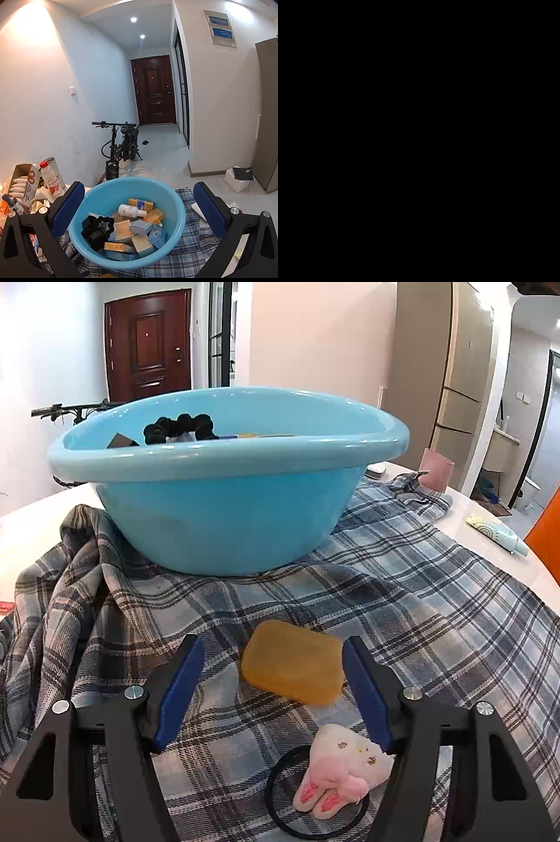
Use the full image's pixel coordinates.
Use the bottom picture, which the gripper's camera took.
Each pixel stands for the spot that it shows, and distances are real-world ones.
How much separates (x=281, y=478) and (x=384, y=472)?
0.333m

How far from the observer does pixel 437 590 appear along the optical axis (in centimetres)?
21.5

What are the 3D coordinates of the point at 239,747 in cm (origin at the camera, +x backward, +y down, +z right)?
(-11.3, 9.5, -2.0)

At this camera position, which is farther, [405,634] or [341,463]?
[405,634]

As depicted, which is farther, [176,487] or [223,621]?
[223,621]

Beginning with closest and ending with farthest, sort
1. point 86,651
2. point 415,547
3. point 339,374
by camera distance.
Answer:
point 86,651 < point 415,547 < point 339,374

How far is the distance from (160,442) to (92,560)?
0.101 metres

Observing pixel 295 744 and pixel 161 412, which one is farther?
pixel 161 412

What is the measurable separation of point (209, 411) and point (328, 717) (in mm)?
357

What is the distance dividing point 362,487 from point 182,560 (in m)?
0.248

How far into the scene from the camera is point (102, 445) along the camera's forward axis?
20.1cm

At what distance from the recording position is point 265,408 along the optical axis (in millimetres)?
313

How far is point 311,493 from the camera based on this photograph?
0.147 meters

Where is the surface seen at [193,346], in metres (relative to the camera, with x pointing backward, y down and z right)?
(-2.545, -2.858, -1.090)

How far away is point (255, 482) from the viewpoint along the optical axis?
0.123 meters

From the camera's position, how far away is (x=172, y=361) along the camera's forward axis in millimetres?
2675

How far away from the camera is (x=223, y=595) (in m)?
0.181

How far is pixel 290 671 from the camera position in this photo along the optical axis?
0.455ft

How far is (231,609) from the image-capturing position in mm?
177

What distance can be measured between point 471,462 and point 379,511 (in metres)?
1.984

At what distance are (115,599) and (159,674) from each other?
3.80 inches

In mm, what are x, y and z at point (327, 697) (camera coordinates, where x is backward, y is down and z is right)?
(-133, 74, 27)

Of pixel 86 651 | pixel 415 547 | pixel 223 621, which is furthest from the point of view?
pixel 415 547
